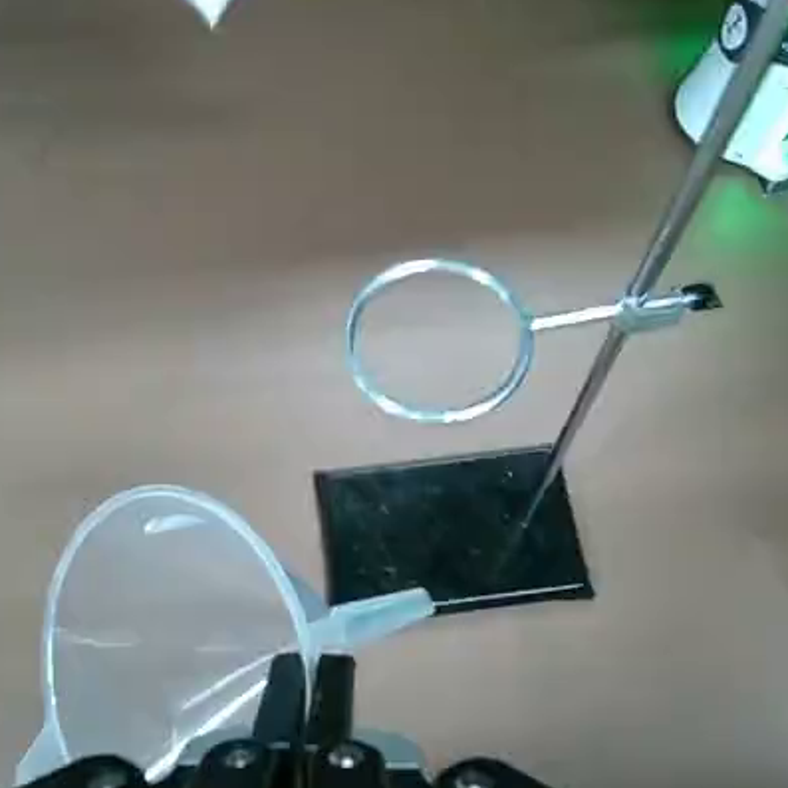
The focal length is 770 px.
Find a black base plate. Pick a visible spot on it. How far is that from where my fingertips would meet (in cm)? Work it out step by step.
Where the fingertips would meet: pixel (315, 695), depth ≈ 15.6 cm
Black base plate: pixel (429, 525), depth ≈ 62.4 cm
Ahead = object depth − fingertip depth = 62.4 − 15.6 = 46.8 cm
Right of the fingertips ≈ 6.7 cm
Down from the fingertips ≈ 1.3 cm
Distance = √(ahead² + right² + down²) = √(46.8² + 6.7² + 1.3²) = 47.3 cm
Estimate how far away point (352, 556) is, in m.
0.616
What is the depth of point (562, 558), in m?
0.614
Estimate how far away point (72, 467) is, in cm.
66.6
